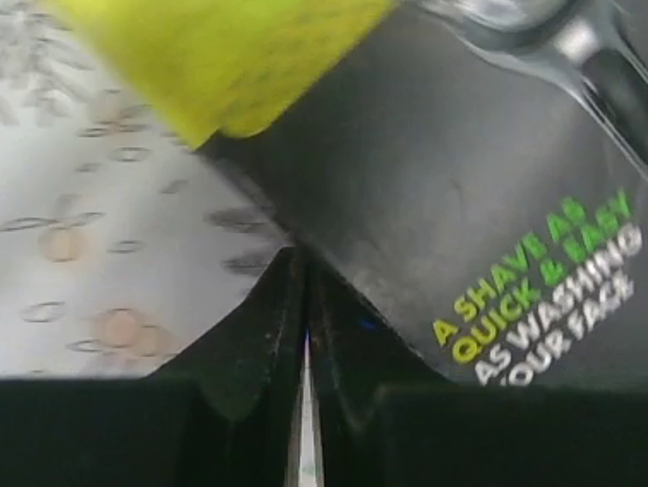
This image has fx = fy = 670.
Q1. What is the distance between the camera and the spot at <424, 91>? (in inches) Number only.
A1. 3.9

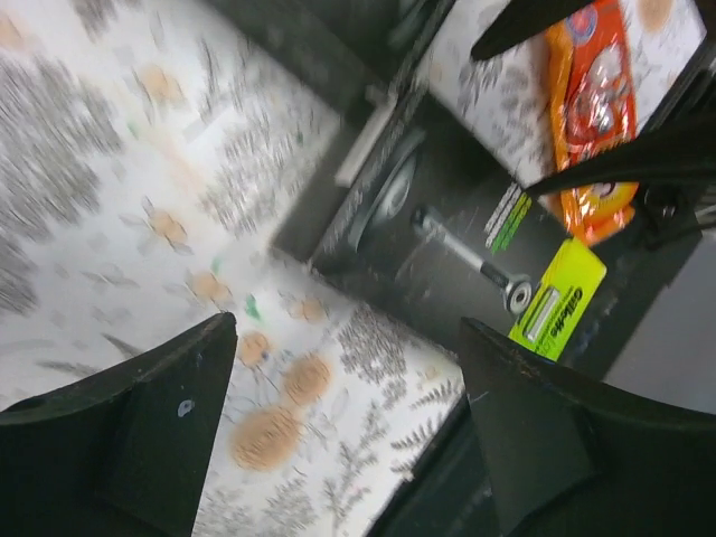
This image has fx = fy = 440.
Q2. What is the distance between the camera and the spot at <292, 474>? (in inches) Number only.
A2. 10.5

